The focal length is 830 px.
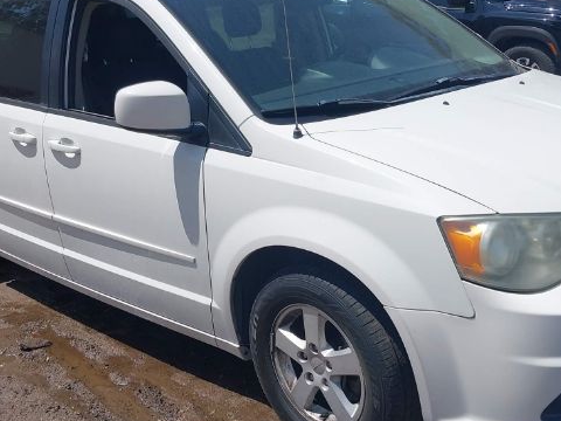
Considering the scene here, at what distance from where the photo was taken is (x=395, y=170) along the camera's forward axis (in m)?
2.89

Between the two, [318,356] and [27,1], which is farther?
[27,1]

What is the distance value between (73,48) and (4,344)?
173 centimetres

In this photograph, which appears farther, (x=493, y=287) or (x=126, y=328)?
(x=126, y=328)

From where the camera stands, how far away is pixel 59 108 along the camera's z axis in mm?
4178

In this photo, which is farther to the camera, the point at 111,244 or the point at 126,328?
the point at 126,328

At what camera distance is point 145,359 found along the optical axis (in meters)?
4.39

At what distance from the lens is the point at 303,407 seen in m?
3.35

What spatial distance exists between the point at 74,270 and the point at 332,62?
1.73 metres

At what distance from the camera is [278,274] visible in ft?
10.7

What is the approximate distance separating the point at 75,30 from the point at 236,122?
1315mm

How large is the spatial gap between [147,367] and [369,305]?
172cm

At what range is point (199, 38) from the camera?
3588mm

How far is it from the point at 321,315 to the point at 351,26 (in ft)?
5.39

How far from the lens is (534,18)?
9696mm

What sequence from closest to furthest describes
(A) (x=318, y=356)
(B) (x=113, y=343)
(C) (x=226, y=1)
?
(A) (x=318, y=356)
(C) (x=226, y=1)
(B) (x=113, y=343)

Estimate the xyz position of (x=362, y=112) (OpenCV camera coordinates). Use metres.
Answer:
(0.34, -0.40, 3.41)

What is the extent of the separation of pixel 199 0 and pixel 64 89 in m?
0.86

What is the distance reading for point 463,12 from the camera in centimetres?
1019

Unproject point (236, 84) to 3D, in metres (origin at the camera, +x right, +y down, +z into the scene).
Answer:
(-0.18, -0.52, 3.44)

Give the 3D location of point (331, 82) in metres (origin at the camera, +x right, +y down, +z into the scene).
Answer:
(0.23, -0.57, 3.66)

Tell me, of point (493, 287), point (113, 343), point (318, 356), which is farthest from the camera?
point (113, 343)

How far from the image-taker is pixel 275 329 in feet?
11.0
